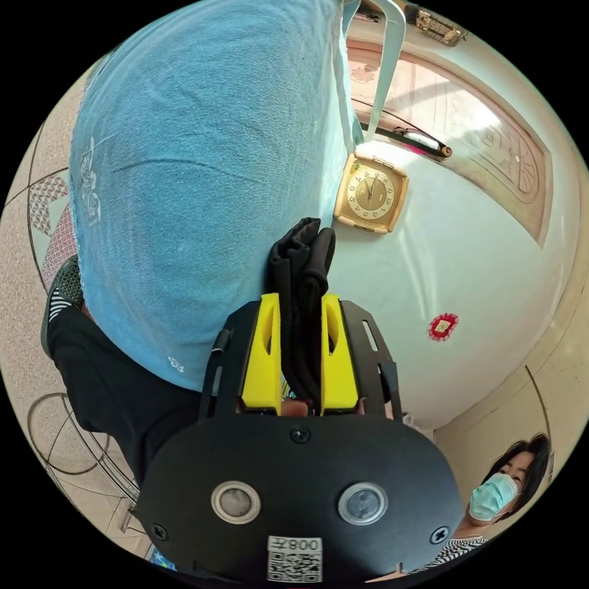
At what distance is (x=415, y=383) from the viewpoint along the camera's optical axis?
4.985 ft

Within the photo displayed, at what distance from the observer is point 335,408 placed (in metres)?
0.059

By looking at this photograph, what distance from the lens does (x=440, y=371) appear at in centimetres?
137.8

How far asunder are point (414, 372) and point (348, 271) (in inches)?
51.10

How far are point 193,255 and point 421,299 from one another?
1450mm

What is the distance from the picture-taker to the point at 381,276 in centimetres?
114.8

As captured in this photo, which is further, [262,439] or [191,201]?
[191,201]

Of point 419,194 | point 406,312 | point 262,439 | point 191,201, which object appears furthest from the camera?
point 406,312

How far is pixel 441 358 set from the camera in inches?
51.49

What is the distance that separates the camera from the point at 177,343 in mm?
158

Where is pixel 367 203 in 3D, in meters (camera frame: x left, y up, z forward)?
(-0.418, 0.529, 0.896)

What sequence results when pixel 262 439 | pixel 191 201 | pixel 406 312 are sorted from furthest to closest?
pixel 406 312, pixel 191 201, pixel 262 439

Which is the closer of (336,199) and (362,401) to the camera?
(362,401)

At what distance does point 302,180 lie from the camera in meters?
0.257

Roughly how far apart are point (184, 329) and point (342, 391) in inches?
6.01

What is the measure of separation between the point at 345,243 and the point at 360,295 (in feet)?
1.310

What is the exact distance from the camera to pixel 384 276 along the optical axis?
114.1 centimetres

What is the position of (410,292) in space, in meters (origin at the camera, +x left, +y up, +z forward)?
(-0.852, 0.023, 1.134)

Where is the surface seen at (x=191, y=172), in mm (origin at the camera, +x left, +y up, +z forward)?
(63, 74, 82)

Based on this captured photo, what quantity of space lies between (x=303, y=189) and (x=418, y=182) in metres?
1.024

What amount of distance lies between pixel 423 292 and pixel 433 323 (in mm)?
321

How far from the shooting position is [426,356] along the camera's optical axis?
1339 mm

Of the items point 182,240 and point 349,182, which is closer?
point 182,240
